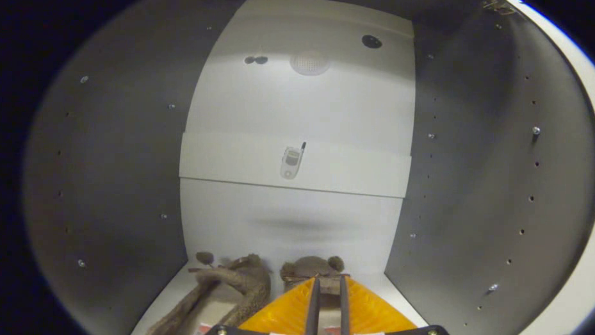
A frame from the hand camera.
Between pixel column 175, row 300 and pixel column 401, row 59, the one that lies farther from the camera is pixel column 401, row 59.
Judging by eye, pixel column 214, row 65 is 0.286 m from the camera.
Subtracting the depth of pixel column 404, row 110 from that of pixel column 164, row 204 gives -0.051 m.
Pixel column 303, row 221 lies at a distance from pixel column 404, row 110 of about 0.252 m.
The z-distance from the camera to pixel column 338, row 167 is 0.292 m.
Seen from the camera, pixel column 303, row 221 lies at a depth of 0.292 m.
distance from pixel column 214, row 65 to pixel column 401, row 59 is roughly 0.313 m
